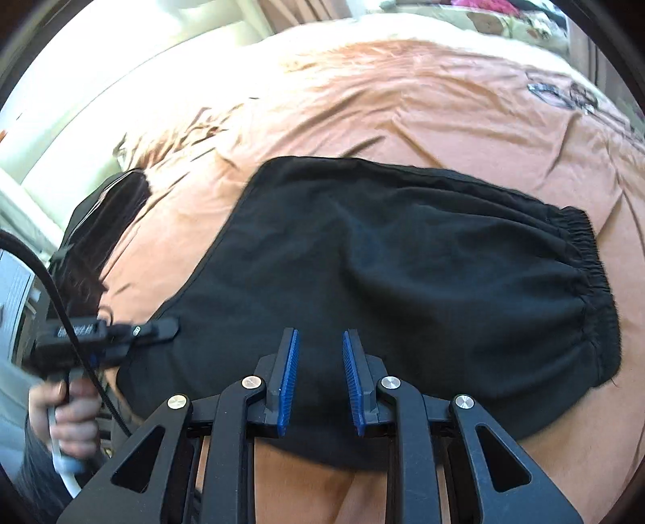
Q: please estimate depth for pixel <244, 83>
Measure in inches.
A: ~22 in.
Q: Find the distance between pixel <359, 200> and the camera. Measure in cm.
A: ~23 cm.
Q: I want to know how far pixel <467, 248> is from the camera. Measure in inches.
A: ~7 in.
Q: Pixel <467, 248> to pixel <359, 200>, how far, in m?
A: ~0.11 m.
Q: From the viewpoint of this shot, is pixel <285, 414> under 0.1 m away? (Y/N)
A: Y.
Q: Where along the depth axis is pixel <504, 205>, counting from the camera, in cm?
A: ~19 cm.
